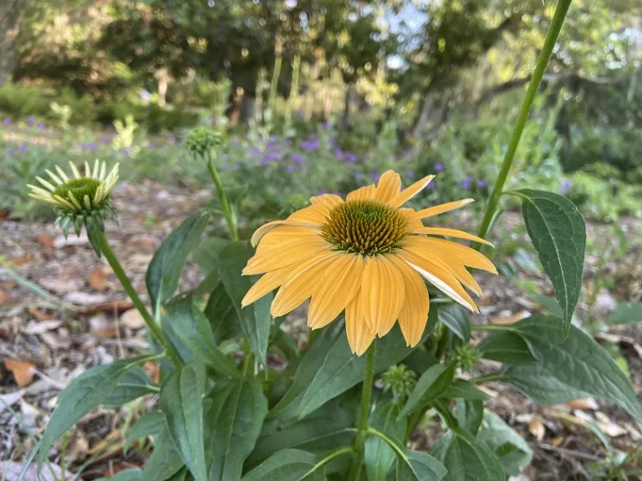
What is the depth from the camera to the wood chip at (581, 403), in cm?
37.5
